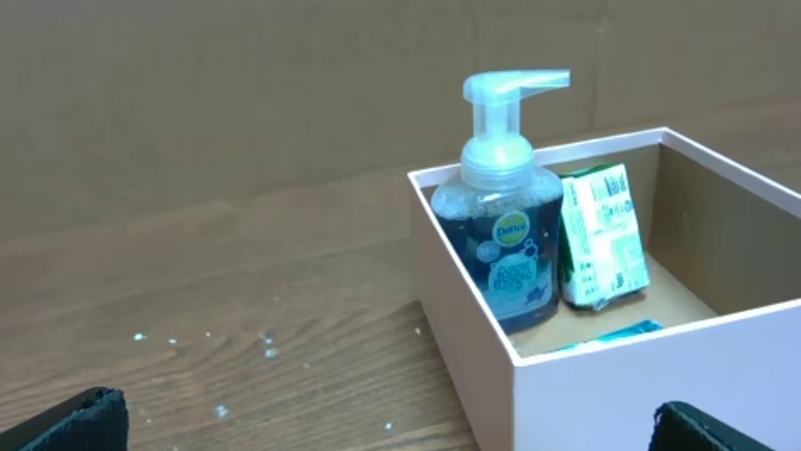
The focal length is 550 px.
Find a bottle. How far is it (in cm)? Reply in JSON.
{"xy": [498, 200], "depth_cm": 31.5}
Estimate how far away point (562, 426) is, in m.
0.22
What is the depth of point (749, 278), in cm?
32.5
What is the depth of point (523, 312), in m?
0.35
